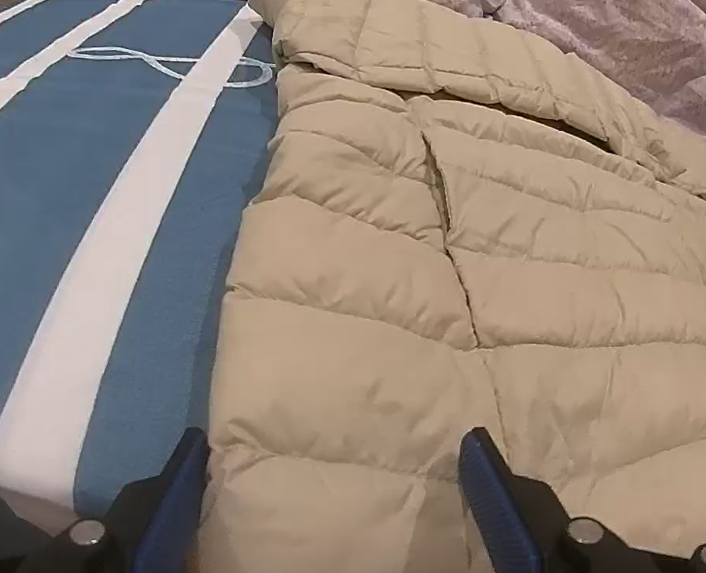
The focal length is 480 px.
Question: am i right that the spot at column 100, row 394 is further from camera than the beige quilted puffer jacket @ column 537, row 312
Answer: no

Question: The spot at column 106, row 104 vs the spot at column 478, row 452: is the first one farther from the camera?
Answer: yes

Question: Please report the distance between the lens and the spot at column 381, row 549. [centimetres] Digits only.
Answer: 10.2

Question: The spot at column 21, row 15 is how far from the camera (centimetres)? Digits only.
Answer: 34.0

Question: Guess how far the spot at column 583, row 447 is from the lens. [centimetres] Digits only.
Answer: 13.8

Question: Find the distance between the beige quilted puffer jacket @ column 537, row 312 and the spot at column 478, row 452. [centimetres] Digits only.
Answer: 8.4

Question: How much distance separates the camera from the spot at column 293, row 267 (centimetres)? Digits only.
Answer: 14.8

